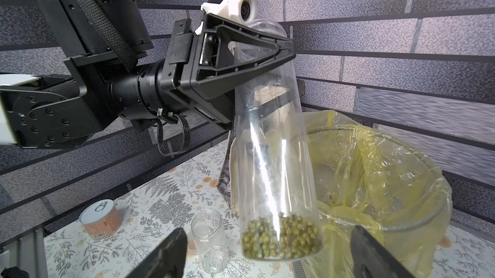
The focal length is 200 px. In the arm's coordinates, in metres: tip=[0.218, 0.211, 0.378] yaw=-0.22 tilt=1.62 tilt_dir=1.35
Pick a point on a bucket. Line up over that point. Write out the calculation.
Bucket: pixel (419, 158)
Where the gripper would land: below the image
Gap right in the image ≈ 0.244 m
Gap up in the image ≈ 0.206 m
Image right, in the arm's axes = (cos(yaw), sin(yaw)) = (cos(-0.22), sin(-0.22)) = (0.976, -0.218)
Image up, in the arm's axes = (-sin(yaw), cos(yaw)) = (0.218, 0.976)
Move = gap right · image right + gap up · image up = 0.244 · (0.976, -0.218) + 0.206 · (0.218, 0.976) = (0.283, 0.148) m
Goal = tip + move = (0.218, 0.211) + (0.283, 0.148) = (0.501, 0.359) m
Length of the move = √(0.283² + 0.148²) = 0.319 m
Lined up to begin with (within 0.02 m)? 0.319 ≥ 0.02, so no
